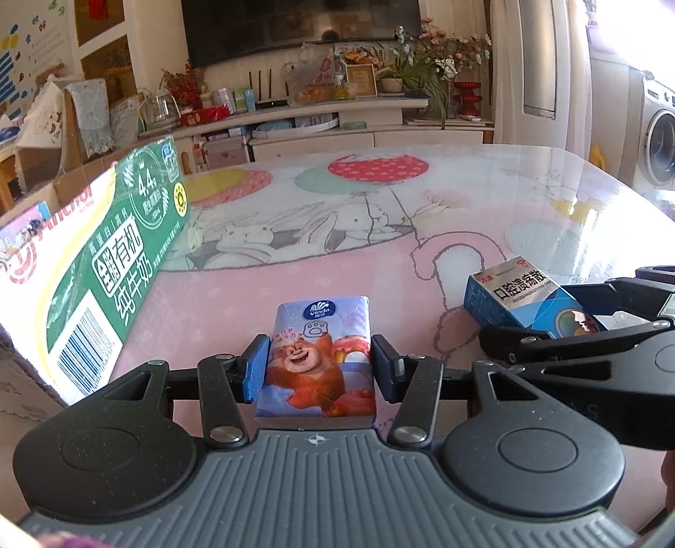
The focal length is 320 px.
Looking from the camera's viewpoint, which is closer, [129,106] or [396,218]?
[396,218]

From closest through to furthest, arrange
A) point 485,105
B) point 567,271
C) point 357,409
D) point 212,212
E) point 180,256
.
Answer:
1. point 357,409
2. point 567,271
3. point 180,256
4. point 212,212
5. point 485,105

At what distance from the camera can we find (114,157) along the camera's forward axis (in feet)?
3.755

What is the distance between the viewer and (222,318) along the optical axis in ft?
0.661

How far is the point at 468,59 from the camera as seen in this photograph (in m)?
1.146

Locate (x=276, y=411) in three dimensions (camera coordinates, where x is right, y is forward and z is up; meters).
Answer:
(-0.017, 0.109, -0.053)

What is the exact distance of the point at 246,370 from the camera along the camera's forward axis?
10.2cm

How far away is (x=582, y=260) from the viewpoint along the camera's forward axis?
0.202 metres

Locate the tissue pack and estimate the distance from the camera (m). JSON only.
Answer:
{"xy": [323, 337], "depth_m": 0.132}

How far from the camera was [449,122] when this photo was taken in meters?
1.224

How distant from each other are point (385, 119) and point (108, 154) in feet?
4.176

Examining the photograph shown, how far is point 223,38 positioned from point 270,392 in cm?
153.3

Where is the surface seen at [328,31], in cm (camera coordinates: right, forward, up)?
(3.4, 112.7, 108.9)

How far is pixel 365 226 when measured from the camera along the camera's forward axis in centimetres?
28.2

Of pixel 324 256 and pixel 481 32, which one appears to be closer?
pixel 324 256

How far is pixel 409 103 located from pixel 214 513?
4.523ft

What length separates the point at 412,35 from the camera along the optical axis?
1.146 m

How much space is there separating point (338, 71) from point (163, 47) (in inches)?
34.20

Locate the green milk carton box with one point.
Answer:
(106, 270)
